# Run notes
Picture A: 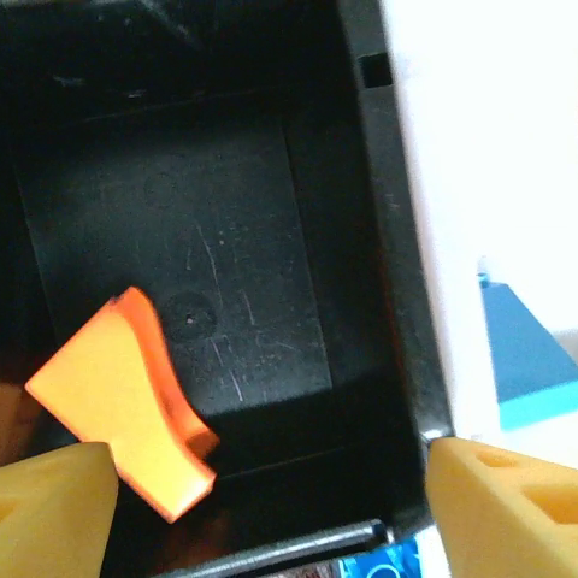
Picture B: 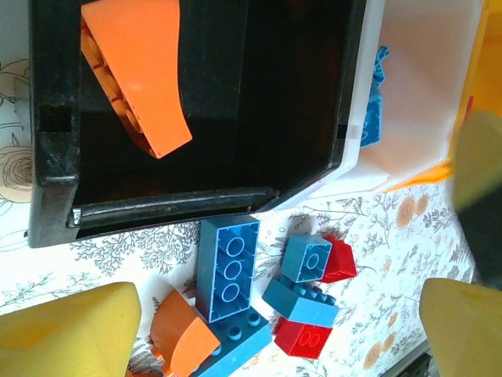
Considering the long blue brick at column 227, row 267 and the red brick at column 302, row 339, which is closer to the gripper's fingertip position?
The long blue brick
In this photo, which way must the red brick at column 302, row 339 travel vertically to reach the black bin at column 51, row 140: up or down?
Up
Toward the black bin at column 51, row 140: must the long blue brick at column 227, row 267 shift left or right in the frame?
Left
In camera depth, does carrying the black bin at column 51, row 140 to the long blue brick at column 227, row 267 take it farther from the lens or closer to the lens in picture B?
Farther
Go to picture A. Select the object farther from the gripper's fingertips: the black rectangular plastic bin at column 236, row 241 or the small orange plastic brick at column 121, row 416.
The black rectangular plastic bin
